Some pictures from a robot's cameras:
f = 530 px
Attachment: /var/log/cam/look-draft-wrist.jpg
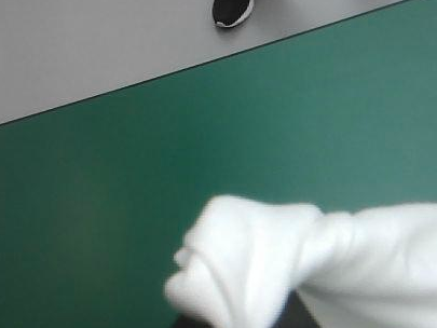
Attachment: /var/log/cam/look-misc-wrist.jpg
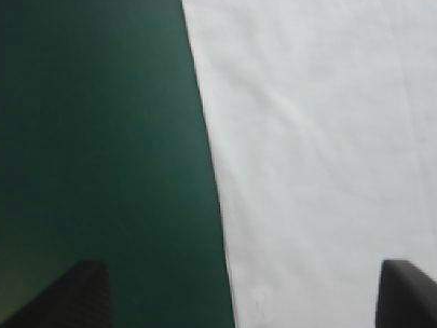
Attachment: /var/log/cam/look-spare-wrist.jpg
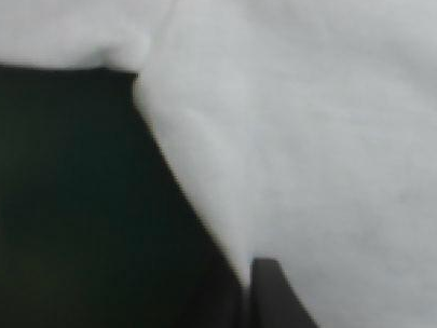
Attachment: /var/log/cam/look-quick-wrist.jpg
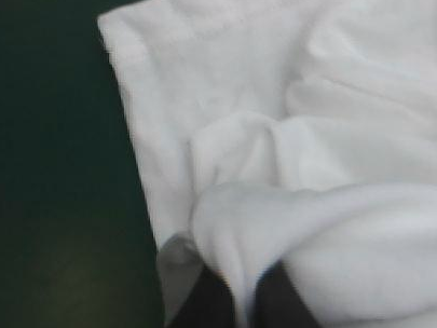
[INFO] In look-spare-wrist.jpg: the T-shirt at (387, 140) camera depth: 11.7 cm
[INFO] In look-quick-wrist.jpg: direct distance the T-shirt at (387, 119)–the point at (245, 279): 14.3 cm
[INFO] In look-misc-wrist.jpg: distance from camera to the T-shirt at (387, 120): 32.7 cm
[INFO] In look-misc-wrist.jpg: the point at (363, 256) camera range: 31.8 cm
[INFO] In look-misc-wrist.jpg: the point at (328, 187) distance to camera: 32.3 cm
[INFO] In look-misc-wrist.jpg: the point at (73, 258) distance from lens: 31.8 cm
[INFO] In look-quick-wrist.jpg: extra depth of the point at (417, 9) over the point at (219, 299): 13.7 cm
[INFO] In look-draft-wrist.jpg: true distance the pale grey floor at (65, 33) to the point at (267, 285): 160.8 cm
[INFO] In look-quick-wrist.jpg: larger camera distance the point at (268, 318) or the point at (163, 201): The point at (163, 201)
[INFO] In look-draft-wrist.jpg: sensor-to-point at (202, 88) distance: 43.5 cm
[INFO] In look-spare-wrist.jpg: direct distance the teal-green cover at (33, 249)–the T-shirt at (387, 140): 8.2 cm
